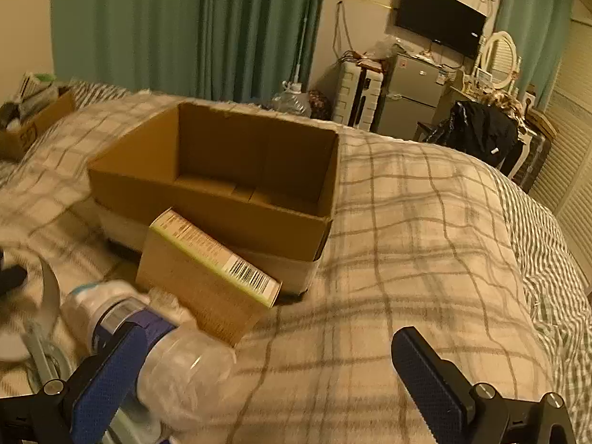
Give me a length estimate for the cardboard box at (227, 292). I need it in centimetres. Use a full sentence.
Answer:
From one end to the other, the cardboard box at (227, 292) is roughly 10.2 cm.
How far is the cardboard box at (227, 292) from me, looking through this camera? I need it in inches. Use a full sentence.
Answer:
The cardboard box at (227, 292) has a depth from the camera of 8.0 in.
